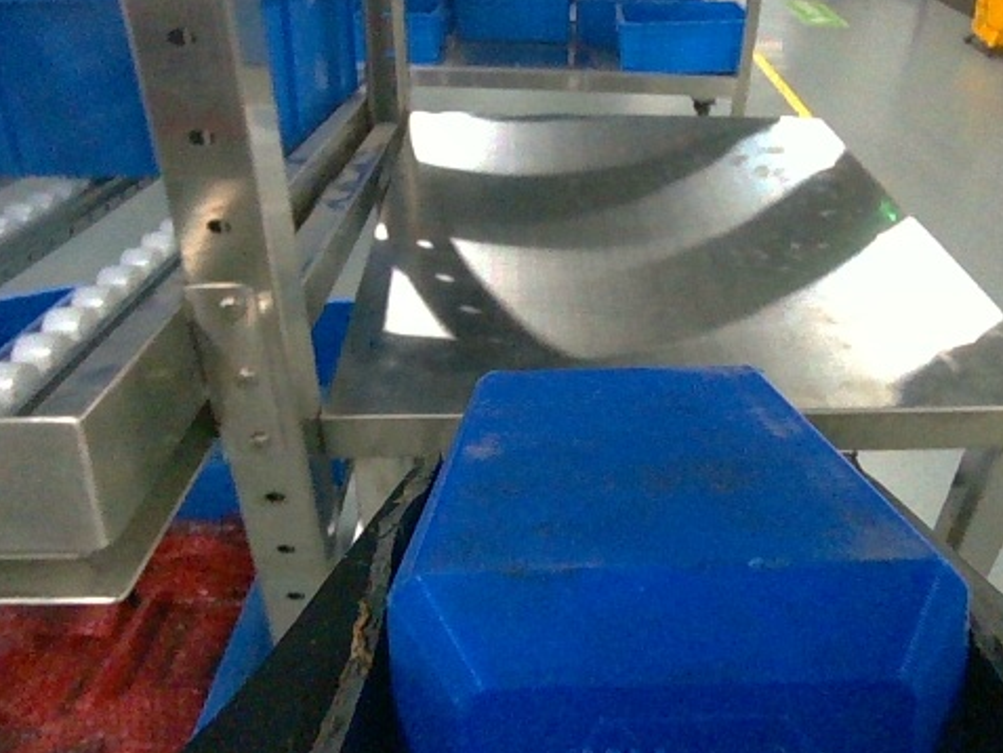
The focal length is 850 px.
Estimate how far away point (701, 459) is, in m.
0.08
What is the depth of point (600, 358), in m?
0.64
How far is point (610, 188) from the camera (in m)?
0.93
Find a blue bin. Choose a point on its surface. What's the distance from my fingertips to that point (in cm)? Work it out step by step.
Where the fingertips would meet: at (641, 510), depth ~ 10.0 cm
Blue bin: at (659, 600), depth ~ 6.3 cm
Ahead = object depth - fingertip depth = 6.3 - 10.0 = -3.7 cm
Right of the fingertips ~ -0.2 cm
Down from the fingertips ~ -0.2 cm
Total distance = sqrt(ahead**2 + right**2 + down**2) = sqrt((-3.7)**2 + (-0.2)**2 + (-0.2)**2) = 3.7 cm
